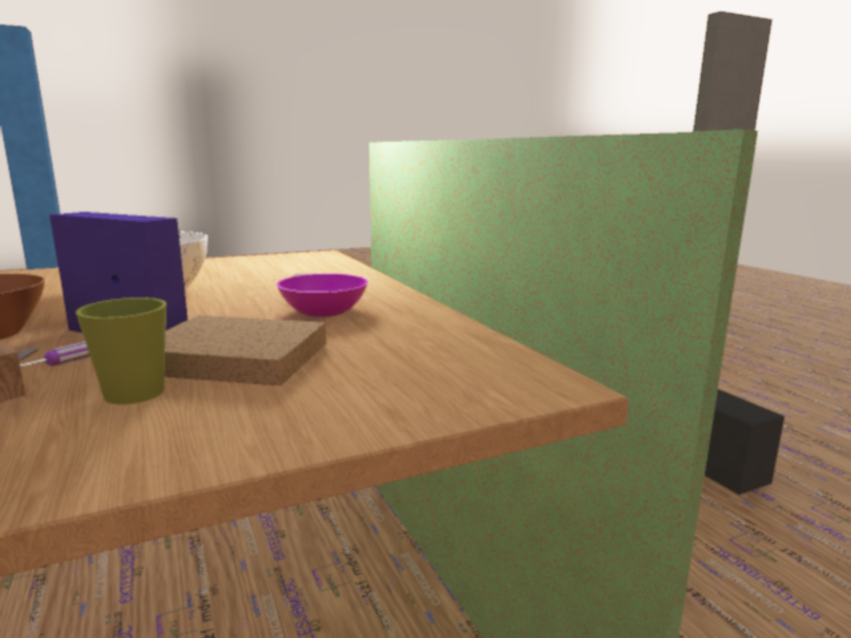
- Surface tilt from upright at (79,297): 0°
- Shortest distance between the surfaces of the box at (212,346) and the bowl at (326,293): 7.8 cm
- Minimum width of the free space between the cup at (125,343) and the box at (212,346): 1.3 cm
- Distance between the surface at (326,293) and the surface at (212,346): 19.8 cm
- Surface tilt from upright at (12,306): 26°
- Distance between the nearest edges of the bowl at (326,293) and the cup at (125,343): 22.7 cm
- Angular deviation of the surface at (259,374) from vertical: 0°
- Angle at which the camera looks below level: 16°
